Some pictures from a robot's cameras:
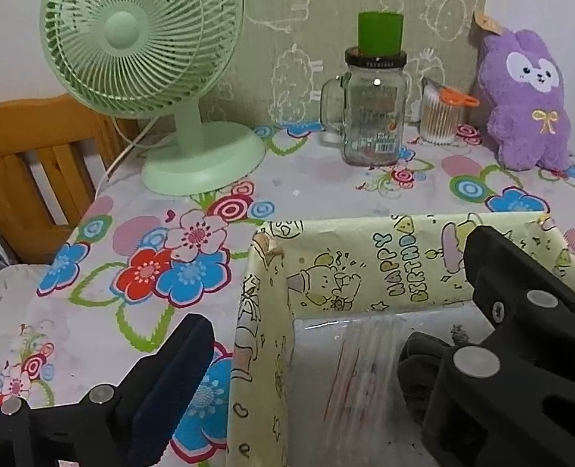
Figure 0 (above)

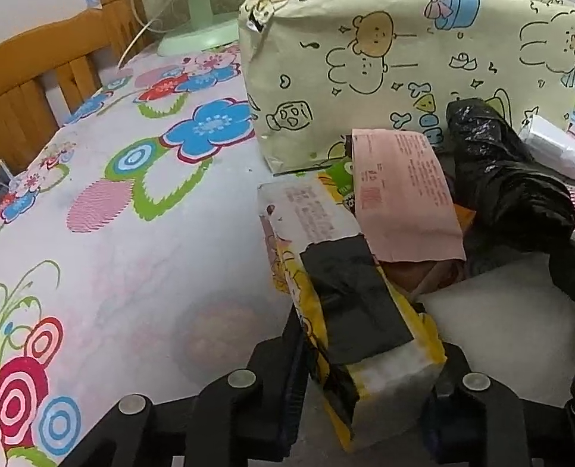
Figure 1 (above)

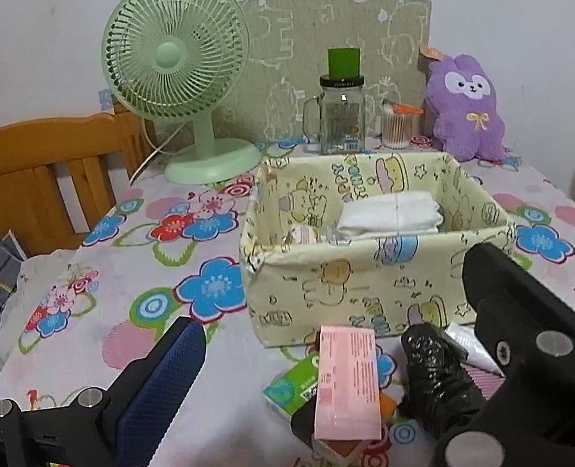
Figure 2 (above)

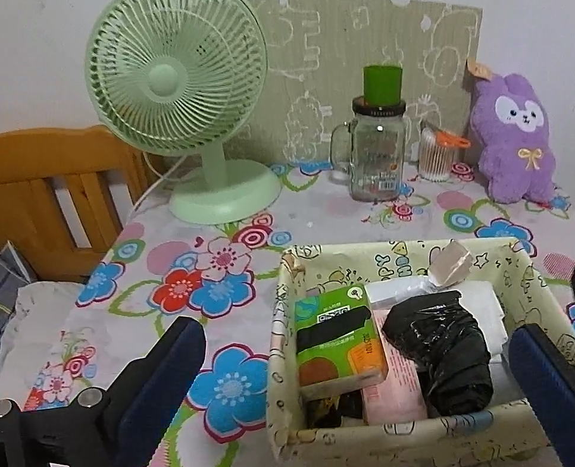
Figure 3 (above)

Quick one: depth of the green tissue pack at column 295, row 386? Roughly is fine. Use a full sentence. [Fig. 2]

Measured from the camera, the green tissue pack at column 295, row 386 is 23 centimeters away.

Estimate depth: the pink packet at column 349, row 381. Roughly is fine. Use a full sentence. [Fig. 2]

The pink packet at column 349, row 381 sits 22 centimeters from the camera.

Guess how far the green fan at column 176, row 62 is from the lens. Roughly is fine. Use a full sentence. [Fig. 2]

The camera sees the green fan at column 176, row 62 at a depth of 43 centimeters.

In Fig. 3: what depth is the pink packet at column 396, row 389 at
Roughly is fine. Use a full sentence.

The camera's distance to the pink packet at column 396, row 389 comes out to 21 centimeters.

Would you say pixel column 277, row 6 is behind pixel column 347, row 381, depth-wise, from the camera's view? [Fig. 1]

yes

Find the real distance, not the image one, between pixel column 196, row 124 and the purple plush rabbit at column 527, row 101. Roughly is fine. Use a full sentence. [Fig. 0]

The straight-line distance between pixel column 196, row 124 and the purple plush rabbit at column 527, row 101 is 43 centimeters.

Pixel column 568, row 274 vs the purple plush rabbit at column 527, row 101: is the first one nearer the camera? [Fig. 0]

yes

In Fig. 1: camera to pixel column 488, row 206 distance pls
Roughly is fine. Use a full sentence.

The depth of pixel column 488, row 206 is 13 centimeters.

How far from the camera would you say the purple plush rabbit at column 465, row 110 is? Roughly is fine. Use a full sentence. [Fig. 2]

Looking through the camera, the purple plush rabbit at column 465, row 110 is about 54 centimeters away.

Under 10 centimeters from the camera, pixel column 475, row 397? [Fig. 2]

no

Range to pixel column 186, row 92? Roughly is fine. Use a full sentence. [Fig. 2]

The estimated depth of pixel column 186, row 92 from the camera is 46 centimeters.

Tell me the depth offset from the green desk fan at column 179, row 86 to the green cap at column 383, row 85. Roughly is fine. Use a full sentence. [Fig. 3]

The difference in camera distance, the green cap at column 383, row 85 minus the green desk fan at column 179, row 86, is 8 centimeters.

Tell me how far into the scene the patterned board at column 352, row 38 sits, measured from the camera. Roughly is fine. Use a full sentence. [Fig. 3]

The camera's distance to the patterned board at column 352, row 38 comes out to 51 centimeters.

